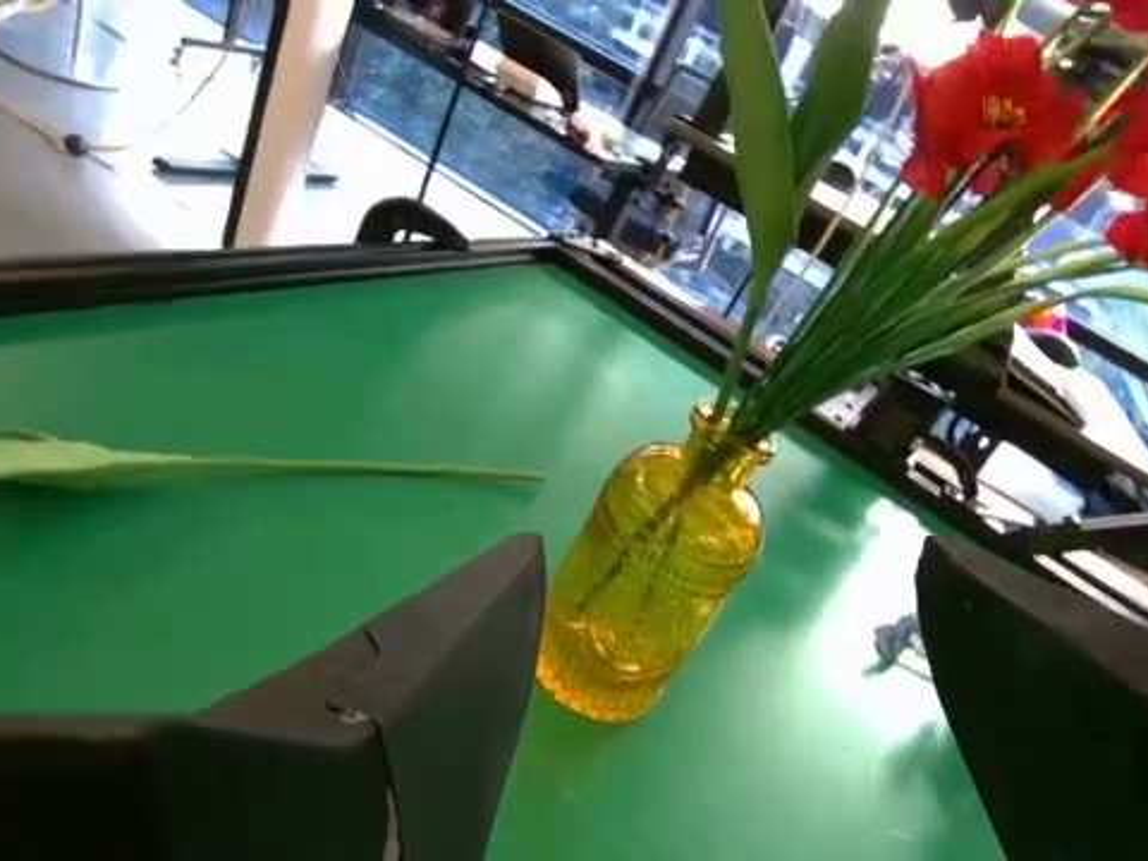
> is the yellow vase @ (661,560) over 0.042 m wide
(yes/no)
Yes
